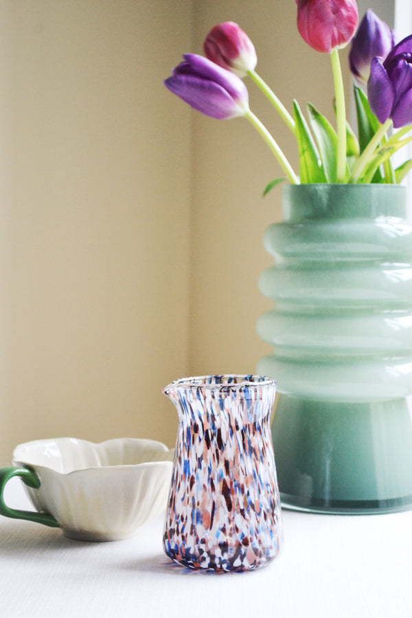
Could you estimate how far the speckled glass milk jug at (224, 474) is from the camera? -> ~0.646 m
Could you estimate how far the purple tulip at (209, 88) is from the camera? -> ~0.751 m
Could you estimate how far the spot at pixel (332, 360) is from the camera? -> ~0.787 m
